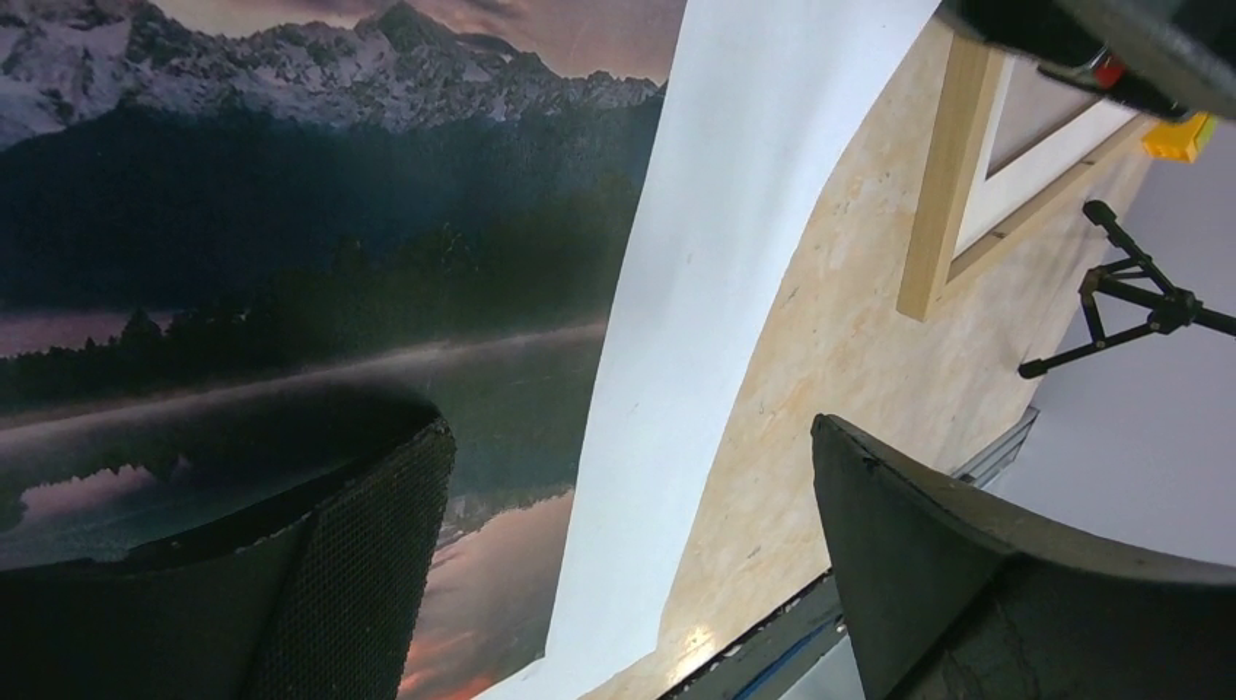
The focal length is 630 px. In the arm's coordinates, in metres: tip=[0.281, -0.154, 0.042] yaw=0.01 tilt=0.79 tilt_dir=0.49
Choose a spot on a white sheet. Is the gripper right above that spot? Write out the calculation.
White sheet: at (783, 61)
Where the gripper would land: (551, 377)
Gap right in the picture ~ 0.083 m
Gap up in the picture ~ 0.072 m
Picture right, in the arm's axes = (cos(yaw), sin(yaw)) = (cos(0.01), sin(0.01)) = (1.000, 0.010)
Picture up, in the arm's axes = (-sin(yaw), cos(yaw)) = (-0.010, 1.000)
Move = gap right * picture right + gap up * picture up = 0.083 * (1.000, 0.010) + 0.072 * (-0.010, 1.000) = (0.082, 0.073) m
New position = tip + move = (0.281, -0.154) + (0.082, 0.073) = (0.363, -0.081) m
Distance to move = sqrt(0.082**2 + 0.073**2) = 0.110 m
Lined up (within 0.02 m)? 0.110 >= 0.02, so no
